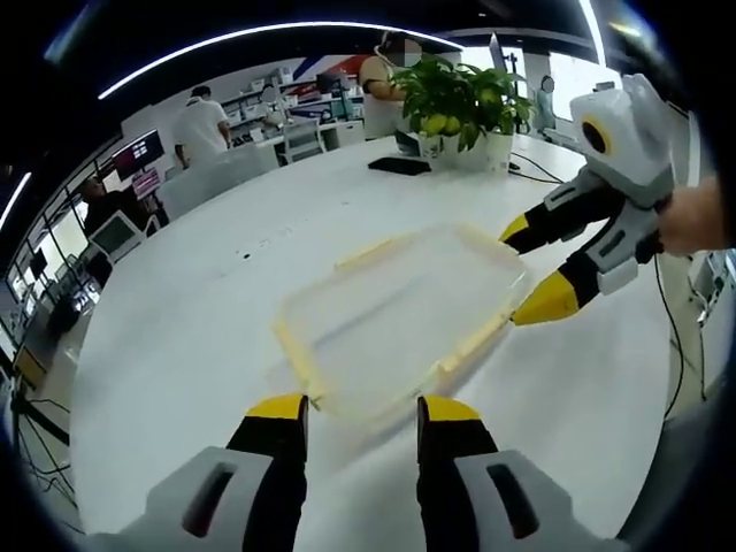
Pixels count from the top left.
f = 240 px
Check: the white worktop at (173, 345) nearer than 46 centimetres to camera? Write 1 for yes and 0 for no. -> 1
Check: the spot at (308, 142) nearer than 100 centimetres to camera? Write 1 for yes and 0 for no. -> 0
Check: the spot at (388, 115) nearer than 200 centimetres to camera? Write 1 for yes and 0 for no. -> 1
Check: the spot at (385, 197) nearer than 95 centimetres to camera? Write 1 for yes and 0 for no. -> 1
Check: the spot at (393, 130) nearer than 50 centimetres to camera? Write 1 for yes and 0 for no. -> 0
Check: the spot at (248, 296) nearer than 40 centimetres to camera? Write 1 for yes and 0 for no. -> 1
